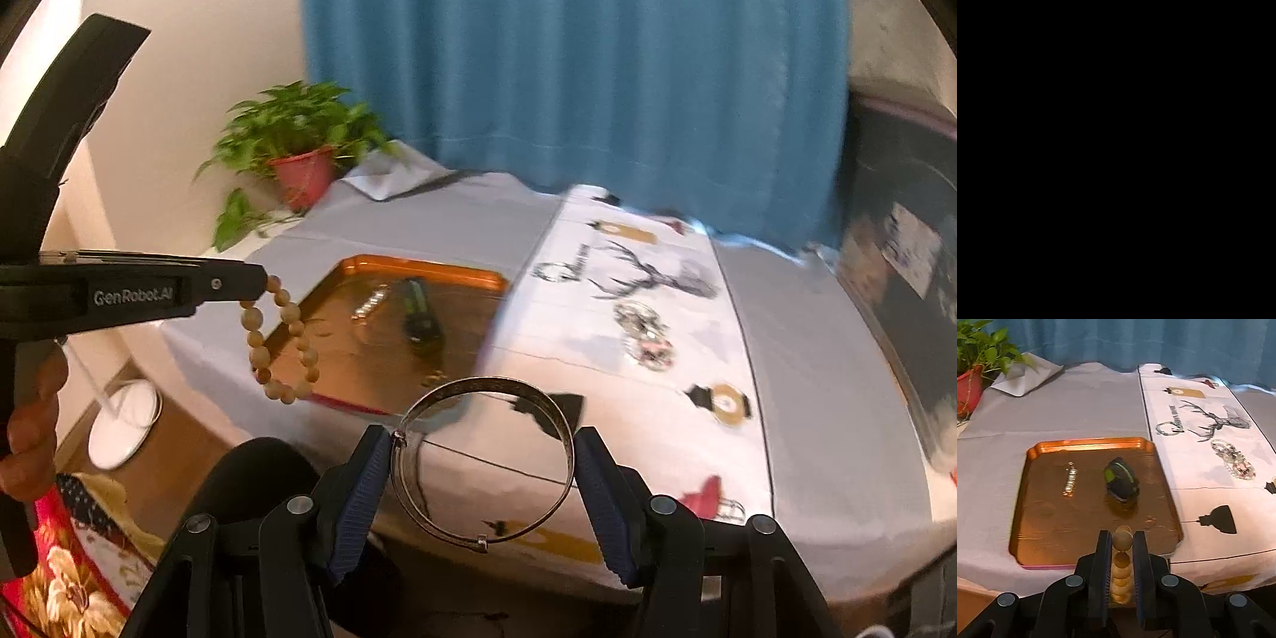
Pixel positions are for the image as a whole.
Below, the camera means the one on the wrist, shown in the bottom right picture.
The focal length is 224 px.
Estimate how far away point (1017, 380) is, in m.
0.578
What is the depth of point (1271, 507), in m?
0.357
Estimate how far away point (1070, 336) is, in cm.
61.4
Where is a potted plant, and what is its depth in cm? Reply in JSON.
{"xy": [957, 389], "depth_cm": 44.8}
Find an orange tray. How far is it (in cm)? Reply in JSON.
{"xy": [1037, 458], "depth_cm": 42.7}
